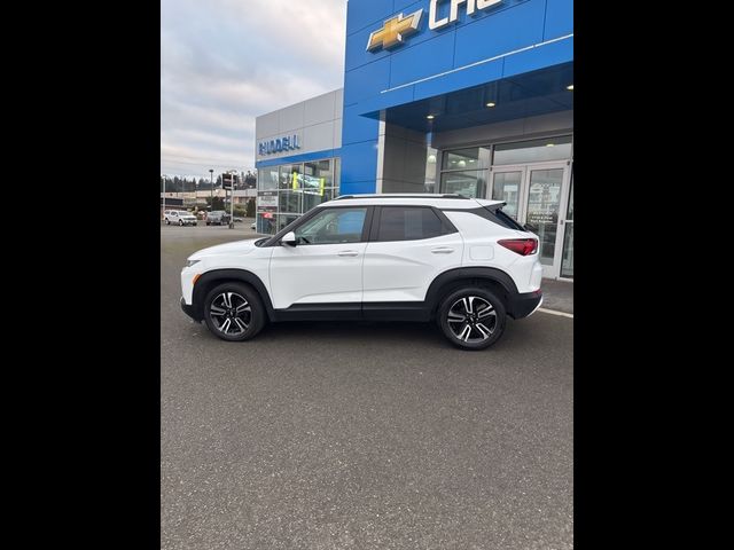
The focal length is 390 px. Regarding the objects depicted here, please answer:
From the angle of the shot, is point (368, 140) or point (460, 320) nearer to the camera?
point (460, 320)

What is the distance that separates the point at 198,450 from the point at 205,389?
966 mm

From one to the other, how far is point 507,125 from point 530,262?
6302mm

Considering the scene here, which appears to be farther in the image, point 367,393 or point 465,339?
point 465,339

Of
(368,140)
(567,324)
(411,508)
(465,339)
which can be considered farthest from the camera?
(368,140)

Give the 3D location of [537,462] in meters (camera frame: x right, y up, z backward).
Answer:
(1.09, -1.20, -2.50)

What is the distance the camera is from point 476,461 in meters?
2.49

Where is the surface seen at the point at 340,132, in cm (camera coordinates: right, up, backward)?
(-115, 610, -1666)

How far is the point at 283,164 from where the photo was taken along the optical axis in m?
19.9

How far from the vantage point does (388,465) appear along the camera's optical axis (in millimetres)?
2424

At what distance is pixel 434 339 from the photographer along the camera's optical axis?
490cm

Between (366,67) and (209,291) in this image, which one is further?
(366,67)

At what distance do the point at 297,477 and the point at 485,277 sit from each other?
297cm

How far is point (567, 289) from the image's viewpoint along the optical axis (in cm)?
811

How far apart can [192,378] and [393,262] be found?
7.81 feet

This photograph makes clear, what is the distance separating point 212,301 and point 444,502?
3.51 meters

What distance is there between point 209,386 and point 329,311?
155cm

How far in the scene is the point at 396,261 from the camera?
4453 mm

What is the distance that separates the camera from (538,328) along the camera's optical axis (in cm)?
552

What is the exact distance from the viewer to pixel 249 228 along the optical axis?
3359cm

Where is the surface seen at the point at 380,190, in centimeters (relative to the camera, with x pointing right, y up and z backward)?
(36, 229, -1057)

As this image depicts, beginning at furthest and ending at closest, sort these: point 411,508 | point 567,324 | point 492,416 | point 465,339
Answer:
point 567,324
point 465,339
point 492,416
point 411,508

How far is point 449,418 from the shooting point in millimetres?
3000
